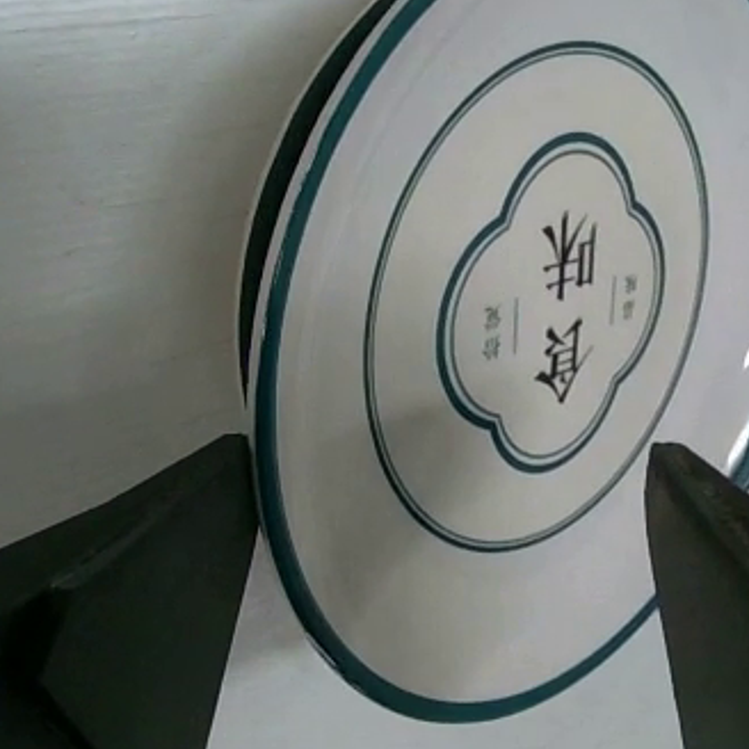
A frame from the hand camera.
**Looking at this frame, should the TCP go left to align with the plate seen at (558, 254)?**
no

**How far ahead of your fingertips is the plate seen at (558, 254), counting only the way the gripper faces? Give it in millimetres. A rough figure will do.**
around 66 millimeters

